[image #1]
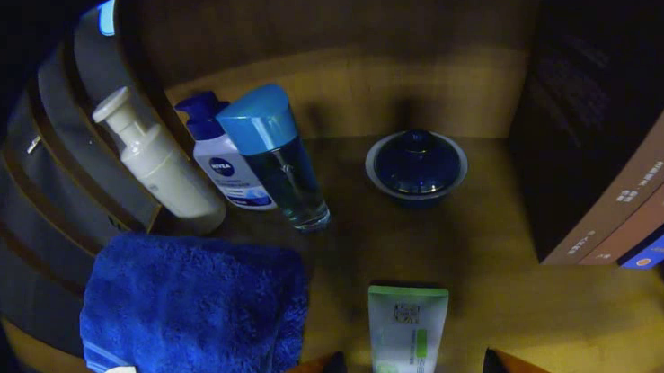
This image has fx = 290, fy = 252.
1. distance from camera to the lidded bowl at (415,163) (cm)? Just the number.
20.0
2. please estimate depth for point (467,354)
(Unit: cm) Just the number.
14.7
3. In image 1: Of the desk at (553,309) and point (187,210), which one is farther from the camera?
point (187,210)
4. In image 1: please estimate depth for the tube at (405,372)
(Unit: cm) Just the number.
14.6
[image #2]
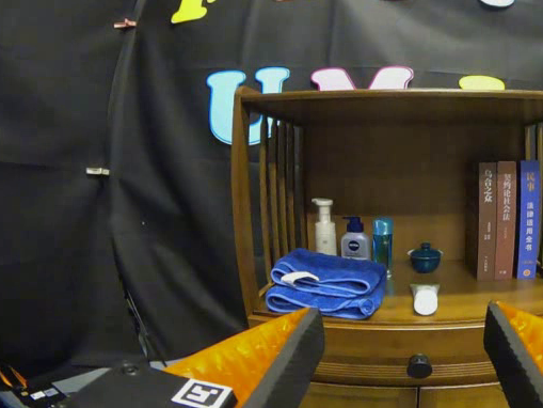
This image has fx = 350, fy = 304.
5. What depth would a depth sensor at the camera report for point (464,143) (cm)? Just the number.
69.7
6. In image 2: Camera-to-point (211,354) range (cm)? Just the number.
11.2
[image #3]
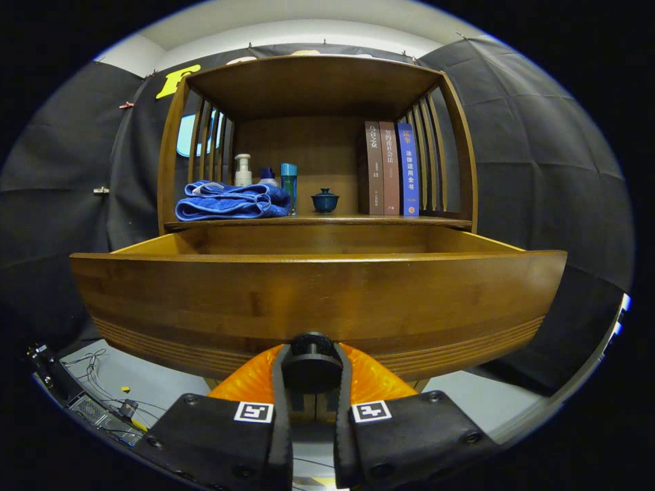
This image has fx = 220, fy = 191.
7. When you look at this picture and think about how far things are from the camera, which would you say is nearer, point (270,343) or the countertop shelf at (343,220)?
point (270,343)
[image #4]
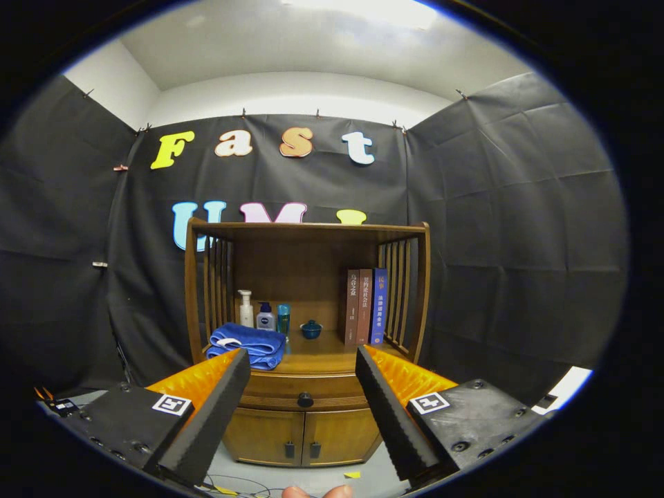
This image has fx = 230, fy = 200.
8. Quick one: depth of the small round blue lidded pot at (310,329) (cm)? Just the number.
67.6
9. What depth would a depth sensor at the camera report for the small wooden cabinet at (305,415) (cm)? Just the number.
41.1
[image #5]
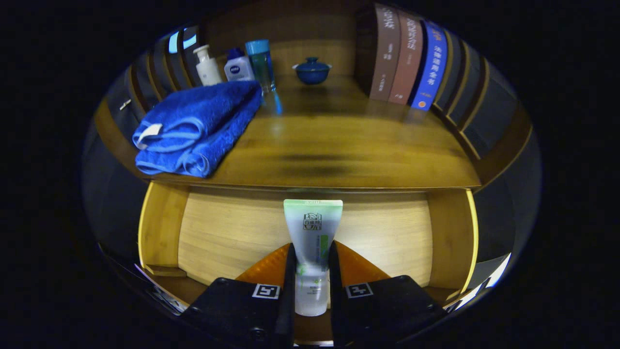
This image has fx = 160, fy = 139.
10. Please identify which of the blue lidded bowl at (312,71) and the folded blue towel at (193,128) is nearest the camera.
folded blue towel
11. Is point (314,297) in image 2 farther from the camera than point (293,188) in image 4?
Nope.
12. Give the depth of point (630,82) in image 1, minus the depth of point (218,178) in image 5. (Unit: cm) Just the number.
-8.1
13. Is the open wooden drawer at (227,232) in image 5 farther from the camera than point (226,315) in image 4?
Nope.
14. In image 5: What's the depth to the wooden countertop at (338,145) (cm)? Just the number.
16.8
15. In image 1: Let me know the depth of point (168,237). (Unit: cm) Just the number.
20.3
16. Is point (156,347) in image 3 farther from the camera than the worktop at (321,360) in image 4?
Nope.
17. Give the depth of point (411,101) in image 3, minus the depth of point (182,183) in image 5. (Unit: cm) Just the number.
30.5
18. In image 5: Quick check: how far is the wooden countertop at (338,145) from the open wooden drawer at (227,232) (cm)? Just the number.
21.9
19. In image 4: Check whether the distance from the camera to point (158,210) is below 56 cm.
Nope.
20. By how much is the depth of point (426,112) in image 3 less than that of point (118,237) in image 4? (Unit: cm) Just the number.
45.4
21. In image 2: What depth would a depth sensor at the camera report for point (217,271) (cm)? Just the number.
132.6
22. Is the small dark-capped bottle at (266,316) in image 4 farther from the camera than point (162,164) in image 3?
Yep.
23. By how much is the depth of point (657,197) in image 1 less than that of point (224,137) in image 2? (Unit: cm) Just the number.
114.1
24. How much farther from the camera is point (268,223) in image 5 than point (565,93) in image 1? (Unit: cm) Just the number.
8.4
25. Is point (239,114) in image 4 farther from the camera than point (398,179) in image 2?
Yep.
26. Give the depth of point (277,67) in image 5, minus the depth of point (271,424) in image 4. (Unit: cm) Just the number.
-10.6
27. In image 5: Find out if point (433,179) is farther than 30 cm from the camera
Nope.
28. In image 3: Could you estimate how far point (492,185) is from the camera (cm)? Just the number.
71.8
